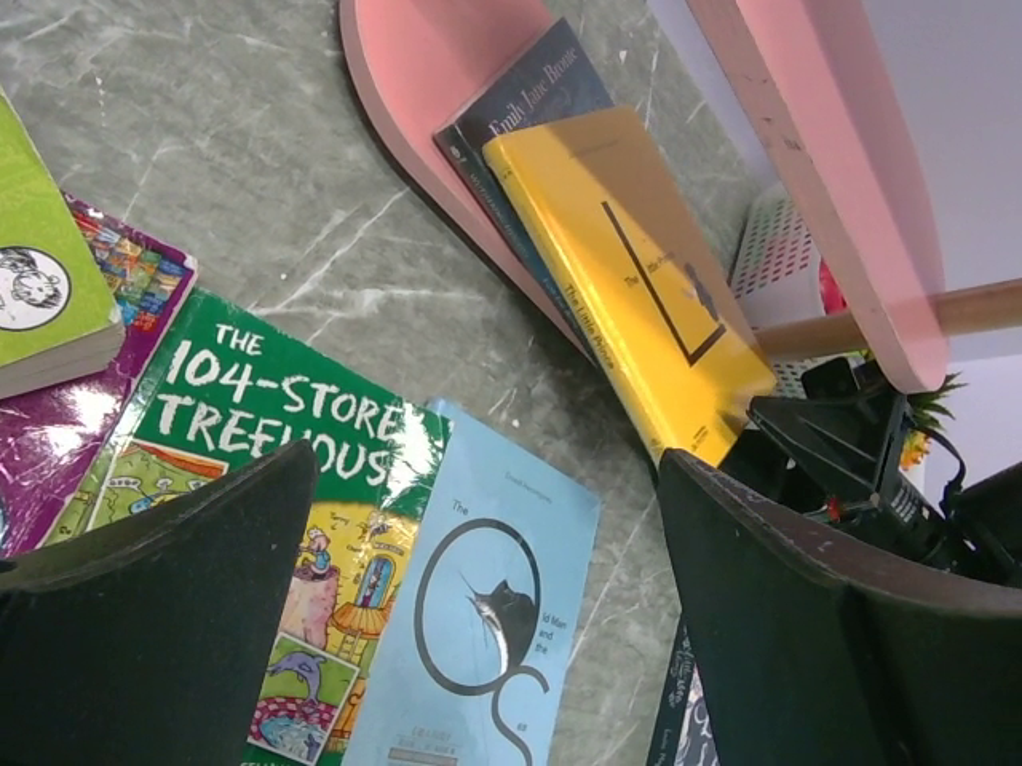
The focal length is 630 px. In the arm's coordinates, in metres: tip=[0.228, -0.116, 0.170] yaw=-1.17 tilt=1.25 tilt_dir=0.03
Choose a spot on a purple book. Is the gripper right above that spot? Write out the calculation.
Purple book: pixel (80, 418)
Where the gripper would land: (209, 479)
Offset right in the picture ≈ -0.054 m
Offset up in the picture ≈ 0.015 m
Picture right, in the arm's axes = (cos(yaw), sin(yaw)) = (cos(-1.17), sin(-1.17)) = (0.390, -0.921)
Picture up, in the arm's axes = (-sin(yaw), cos(yaw)) = (0.921, 0.390)
Move = offset right * picture right + offset up * picture up = -0.054 * (0.390, -0.921) + 0.015 * (0.921, 0.390) = (-0.007, 0.056) m
New position = tip + move = (0.228, -0.116) + (-0.007, 0.056) = (0.221, -0.060) m
Distance to move = sqrt((-0.007)^2 + 0.056^2) = 0.056 m
Lined up (within 0.02 m)? 0.056 >= 0.02, so no
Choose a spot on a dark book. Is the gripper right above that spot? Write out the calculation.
Dark book: pixel (527, 112)
Where the gripper would land: (209, 479)
Offset right in the picture ≈ 0.133 m
Offset up in the picture ≈ 0.213 m
Picture right, in the arm's axes = (cos(yaw), sin(yaw)) = (cos(-1.17), sin(-1.17)) = (0.390, -0.921)
Picture up, in the arm's axes = (-sin(yaw), cos(yaw)) = (0.921, 0.390)
Move = offset right * picture right + offset up * picture up = 0.133 * (0.390, -0.921) + 0.213 * (0.921, 0.390) = (0.248, -0.039) m
New position = tip + move = (0.228, -0.116) + (0.248, -0.039) = (0.476, -0.155) m
Distance to move = sqrt(0.248^2 + (-0.039)^2) = 0.251 m
Lined up (within 0.02 m)? 0.251 >= 0.02, so no
